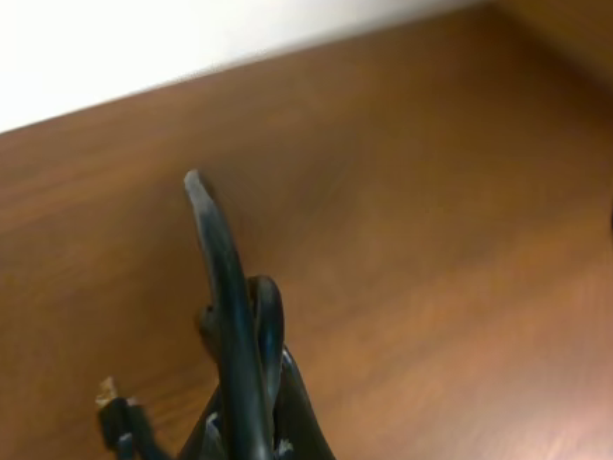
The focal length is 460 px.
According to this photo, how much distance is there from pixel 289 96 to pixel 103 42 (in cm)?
25.3

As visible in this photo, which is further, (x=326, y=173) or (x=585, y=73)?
(x=585, y=73)

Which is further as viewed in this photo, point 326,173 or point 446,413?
point 326,173

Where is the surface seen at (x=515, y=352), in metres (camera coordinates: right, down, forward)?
(0.211, 0.125, 0.479)

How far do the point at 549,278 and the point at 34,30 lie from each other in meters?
0.637

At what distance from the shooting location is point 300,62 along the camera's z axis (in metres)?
0.694

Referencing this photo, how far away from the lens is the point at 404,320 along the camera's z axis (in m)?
0.479

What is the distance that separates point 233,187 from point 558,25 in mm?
651

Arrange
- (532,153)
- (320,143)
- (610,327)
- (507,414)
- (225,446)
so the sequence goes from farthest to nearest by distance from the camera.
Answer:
1. (532,153)
2. (320,143)
3. (610,327)
4. (507,414)
5. (225,446)

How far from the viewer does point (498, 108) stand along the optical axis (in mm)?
696

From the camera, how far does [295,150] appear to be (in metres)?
0.590

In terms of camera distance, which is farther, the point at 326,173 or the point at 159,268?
the point at 326,173

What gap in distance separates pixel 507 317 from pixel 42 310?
477 mm

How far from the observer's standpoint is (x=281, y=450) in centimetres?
6.3

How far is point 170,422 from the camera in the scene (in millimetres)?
389

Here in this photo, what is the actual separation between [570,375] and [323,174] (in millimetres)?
339

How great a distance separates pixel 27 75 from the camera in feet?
1.659

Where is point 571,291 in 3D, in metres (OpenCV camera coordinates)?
(0.294, 0.068, 0.531)

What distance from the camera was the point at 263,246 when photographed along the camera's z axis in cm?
50.4

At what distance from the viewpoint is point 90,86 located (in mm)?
562

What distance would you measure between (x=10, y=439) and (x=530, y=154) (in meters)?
0.685

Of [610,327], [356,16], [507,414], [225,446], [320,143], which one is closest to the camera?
[225,446]

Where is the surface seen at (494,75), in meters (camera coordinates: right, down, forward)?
(0.293, -0.243, 0.742)
